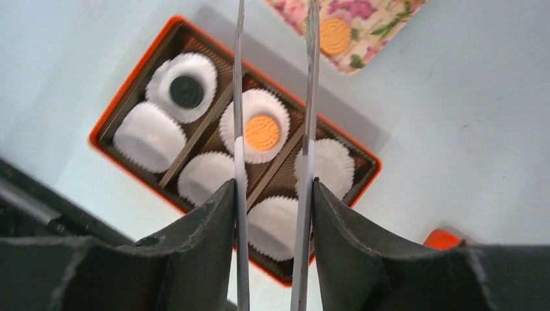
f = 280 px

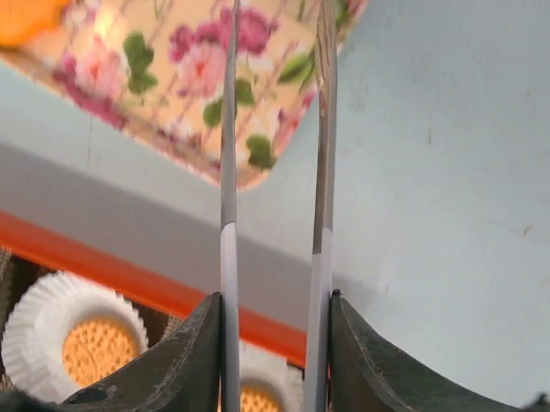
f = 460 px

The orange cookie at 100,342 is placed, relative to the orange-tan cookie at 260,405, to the left in this shot.
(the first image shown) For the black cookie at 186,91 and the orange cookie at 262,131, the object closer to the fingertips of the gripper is the orange cookie.
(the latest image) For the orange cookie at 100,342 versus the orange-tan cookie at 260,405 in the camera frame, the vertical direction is up.
